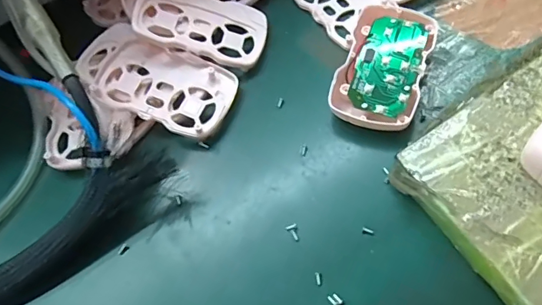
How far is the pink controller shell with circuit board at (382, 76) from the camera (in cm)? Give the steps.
Edges: (397, 6), (363, 128)
True size ≈ 8.4 cm
Apparent size = √((397 − 363)² + (128 − 6)²) = 127 px
Focal length ≈ 460 px
Distance from the camera = focal length × true size / apparent size = 460 × 8.4 / 127 = 30.4 cm
